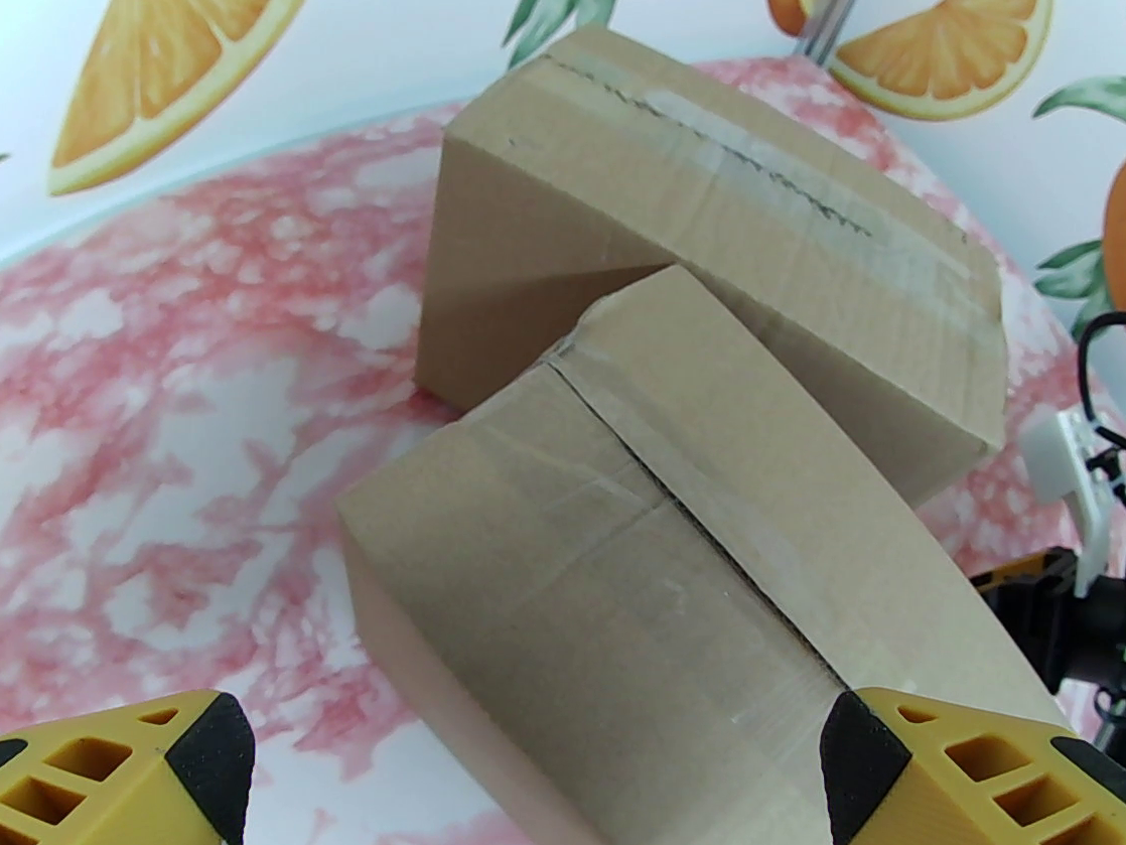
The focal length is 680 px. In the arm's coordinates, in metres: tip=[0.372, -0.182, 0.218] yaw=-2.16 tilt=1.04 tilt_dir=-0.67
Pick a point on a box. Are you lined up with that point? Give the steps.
Box: at (607, 162)
Going straight down, the gripper lands at: (437, 759)
Gap right in the image ≈ 0.043 m
Gap up in the image ≈ 0.180 m
Image right, in the arm's axes = (cos(yaw), sin(yaw)) = (cos(-2.16), sin(-2.16)) = (-0.556, -0.831)
Image up, in the arm's axes = (-sin(yaw), cos(yaw)) = (0.831, -0.556)
Move = gap right · image right + gap up · image up = 0.043 · (-0.556, -0.831) + 0.180 · (0.831, -0.556) = (0.126, -0.136) m
Target = tip + move = (0.372, -0.182) + (0.126, -0.136) = (0.498, -0.318) m
Length of the move = √(0.126² + (-0.136)²) = 0.185 m
Lined up (within 0.02 m)? 0.185 ≥ 0.02, so no
